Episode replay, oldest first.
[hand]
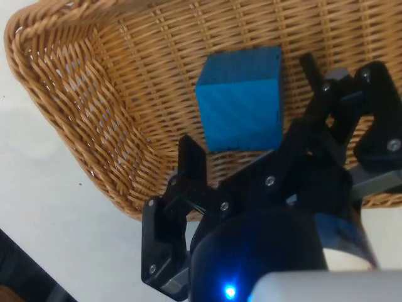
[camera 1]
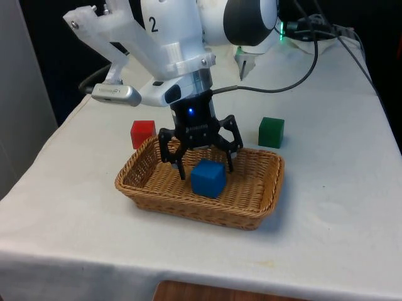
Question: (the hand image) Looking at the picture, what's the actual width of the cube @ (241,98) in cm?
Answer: ~5.0 centimeters.

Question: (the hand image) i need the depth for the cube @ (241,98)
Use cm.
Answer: ~22.7 centimeters.

